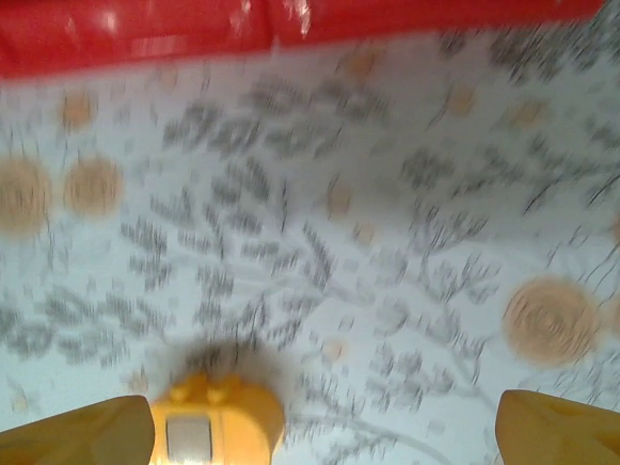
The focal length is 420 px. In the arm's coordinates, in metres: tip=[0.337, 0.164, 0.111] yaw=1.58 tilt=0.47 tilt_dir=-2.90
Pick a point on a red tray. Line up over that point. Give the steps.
Red tray: pixel (301, 21)
Spot straight below the gripper: (347, 336)
Offset right in the picture: about -0.013 m
Offset up in the picture: about 0.123 m
Picture right, in the arm's axes = (cos(yaw), sin(yaw)) = (cos(1.58), sin(1.58)) = (-0.009, 1.000)
Picture up, in the arm's axes = (-sin(yaw), cos(yaw)) = (-1.000, -0.009)
Move = offset right * picture right + offset up * picture up = -0.013 * (-0.009, 1.000) + 0.123 * (-1.000, -0.009) = (-0.123, -0.014) m
Target = tip + move = (0.337, 0.164) + (-0.123, -0.014) = (0.214, 0.150) m
Distance to move = sqrt((-0.123)^2 + (-0.014)^2) = 0.124 m
Lined up already (within 0.02 m)? 0.124 >= 0.02, so no
